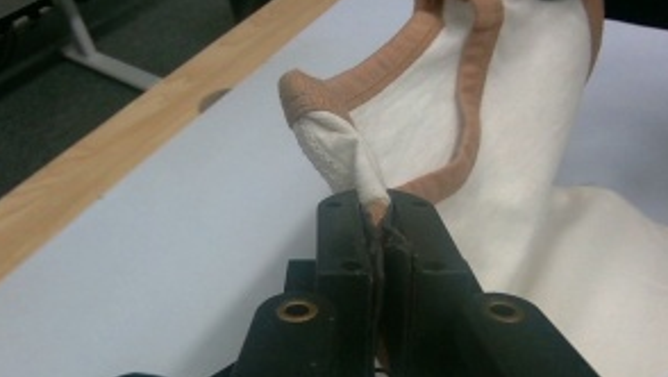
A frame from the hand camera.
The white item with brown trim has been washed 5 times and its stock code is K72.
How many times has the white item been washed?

5 times

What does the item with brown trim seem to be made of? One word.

Fabric

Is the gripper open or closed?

The gripper is closed on part of the cloth.

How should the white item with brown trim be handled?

Grip it firmly by the edge and lift slowly so that it doesn't snag or stretch.

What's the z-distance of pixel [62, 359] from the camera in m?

0.266

